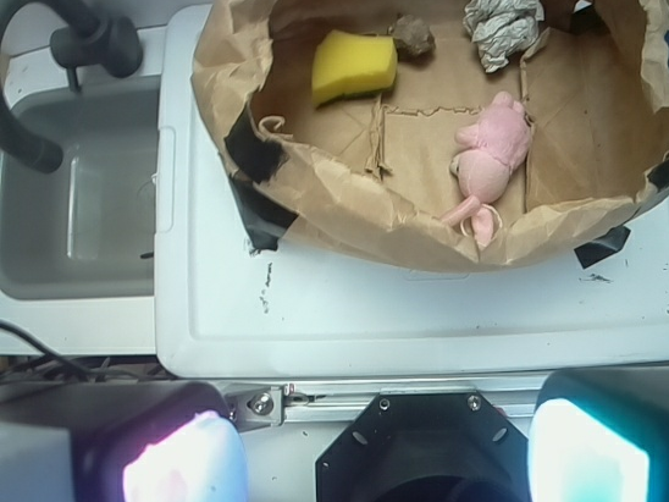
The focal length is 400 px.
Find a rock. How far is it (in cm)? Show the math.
Pixel: (414, 37)
Edges: (401, 16), (422, 54)
Span in pixels = sqrt((422 - 401)^2 + (54 - 16)^2) = 43 px
Real span ≈ 3.0 cm
Distance from the camera = focal length * real span / span in pixels = 400 * 3.0 / 43 = 27.9 cm
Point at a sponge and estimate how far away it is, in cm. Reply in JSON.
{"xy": [354, 65], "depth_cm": 26.6}
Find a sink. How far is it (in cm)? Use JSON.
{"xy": [73, 197], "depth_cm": 37.0}
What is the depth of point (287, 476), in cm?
28.1
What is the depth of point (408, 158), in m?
0.289
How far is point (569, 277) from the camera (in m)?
0.282
